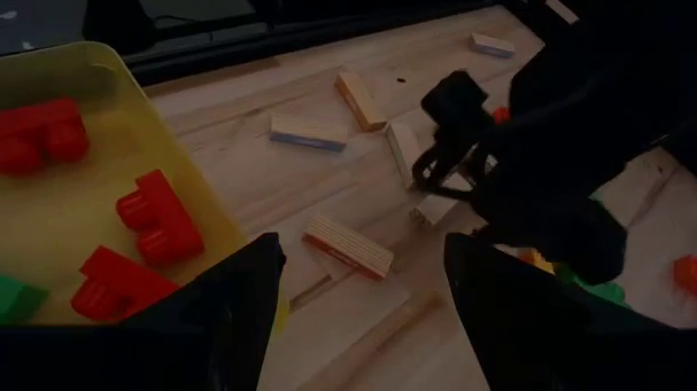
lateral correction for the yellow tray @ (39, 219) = left
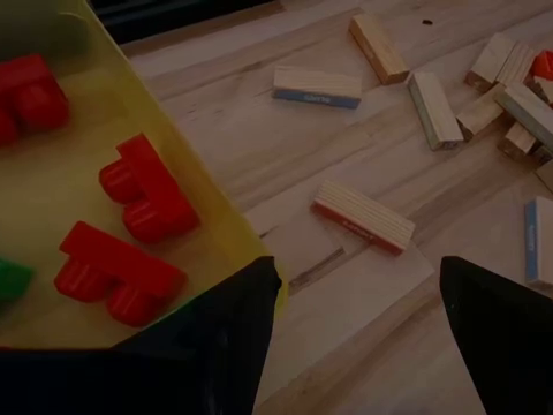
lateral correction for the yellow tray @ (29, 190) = left
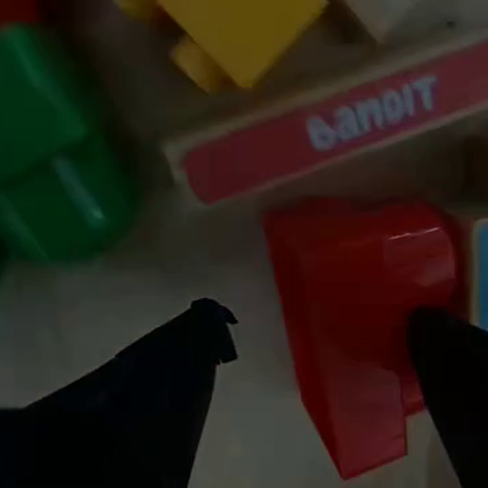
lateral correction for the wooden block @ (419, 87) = right
